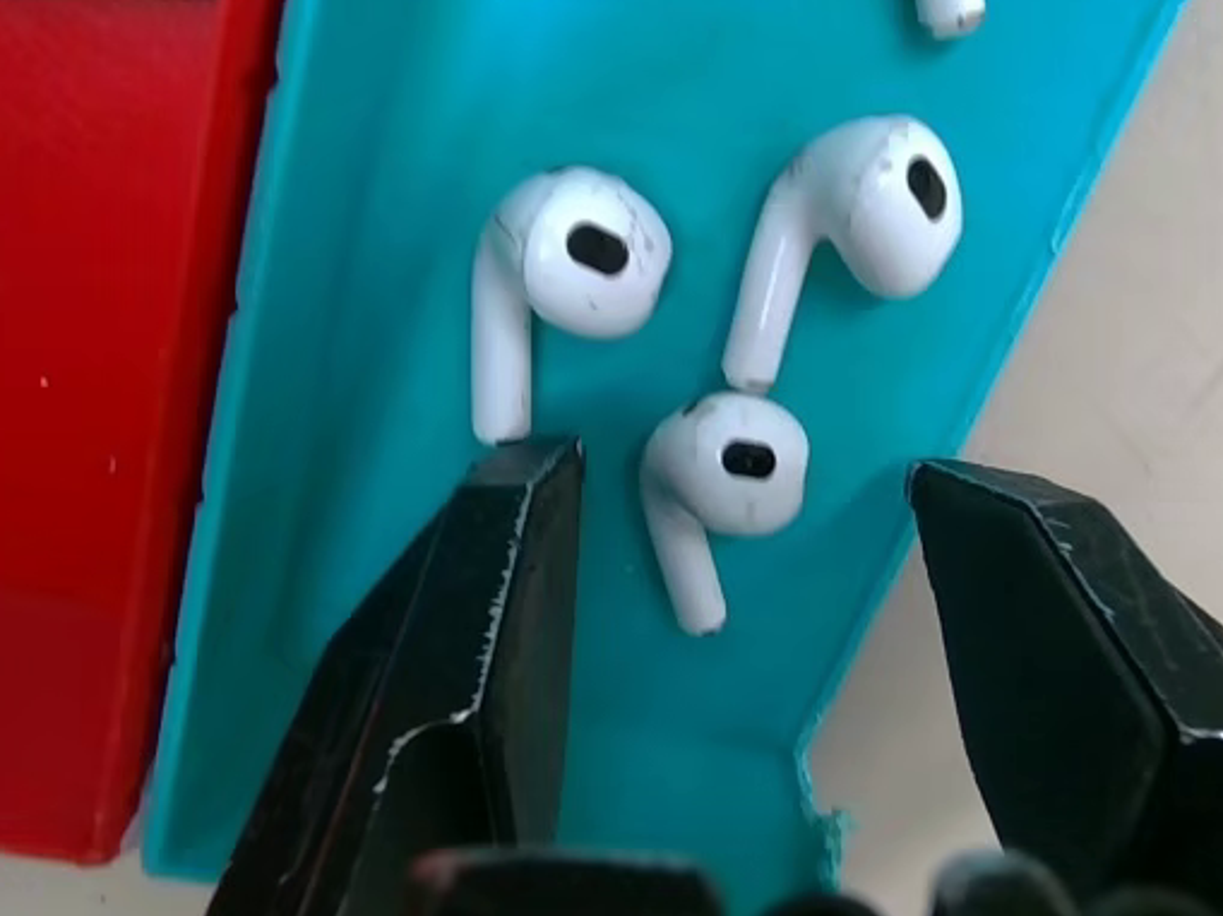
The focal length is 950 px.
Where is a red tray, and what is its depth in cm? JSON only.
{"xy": [97, 111], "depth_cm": 8.6}
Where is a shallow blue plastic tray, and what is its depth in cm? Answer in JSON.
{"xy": [652, 15], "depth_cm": 8.8}
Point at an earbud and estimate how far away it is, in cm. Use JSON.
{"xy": [570, 246], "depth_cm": 8.4}
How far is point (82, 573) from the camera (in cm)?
10.5
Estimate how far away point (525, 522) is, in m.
0.08
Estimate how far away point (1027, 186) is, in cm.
9.6
